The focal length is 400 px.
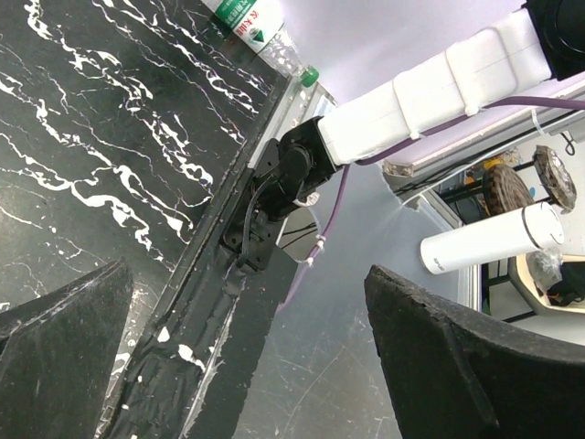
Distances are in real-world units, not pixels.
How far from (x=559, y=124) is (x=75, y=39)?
2.190 ft

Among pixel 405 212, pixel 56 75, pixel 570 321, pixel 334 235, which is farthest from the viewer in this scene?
pixel 570 321

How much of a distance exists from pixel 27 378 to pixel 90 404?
0.037 metres

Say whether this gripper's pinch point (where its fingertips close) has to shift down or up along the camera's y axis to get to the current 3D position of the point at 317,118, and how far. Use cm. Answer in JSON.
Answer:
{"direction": "up", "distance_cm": 12.7}

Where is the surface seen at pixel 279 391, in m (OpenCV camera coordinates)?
(-0.016, 0.196, 0.448)

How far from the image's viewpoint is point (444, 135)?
2.384 ft

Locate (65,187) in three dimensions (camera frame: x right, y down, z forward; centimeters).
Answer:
(-21.9, -3.1, 36.0)

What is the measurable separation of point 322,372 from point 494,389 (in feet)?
1.502

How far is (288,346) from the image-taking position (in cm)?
47.8

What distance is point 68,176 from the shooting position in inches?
14.40

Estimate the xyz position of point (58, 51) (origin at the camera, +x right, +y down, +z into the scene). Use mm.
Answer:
(-253, -182, 402)

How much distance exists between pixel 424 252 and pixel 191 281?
0.480m

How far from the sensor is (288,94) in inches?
25.75

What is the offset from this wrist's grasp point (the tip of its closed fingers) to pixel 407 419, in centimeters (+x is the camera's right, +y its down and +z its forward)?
(4.9, 3.5, -3.7)

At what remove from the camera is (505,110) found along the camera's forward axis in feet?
2.183

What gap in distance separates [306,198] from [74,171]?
0.851 feet

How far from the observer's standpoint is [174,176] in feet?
1.476

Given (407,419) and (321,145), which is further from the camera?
(321,145)

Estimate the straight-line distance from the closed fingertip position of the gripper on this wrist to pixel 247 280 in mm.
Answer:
328

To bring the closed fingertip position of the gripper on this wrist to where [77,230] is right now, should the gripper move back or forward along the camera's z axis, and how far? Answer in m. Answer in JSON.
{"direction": "forward", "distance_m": 0.207}

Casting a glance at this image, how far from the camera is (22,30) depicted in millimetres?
383

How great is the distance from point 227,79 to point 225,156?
133 mm

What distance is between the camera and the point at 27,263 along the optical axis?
31.7 cm

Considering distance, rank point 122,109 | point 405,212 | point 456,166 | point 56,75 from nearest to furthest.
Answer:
point 56,75, point 122,109, point 456,166, point 405,212

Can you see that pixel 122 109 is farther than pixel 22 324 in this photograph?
Yes

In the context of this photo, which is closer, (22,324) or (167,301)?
(22,324)

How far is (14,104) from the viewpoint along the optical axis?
0.353m
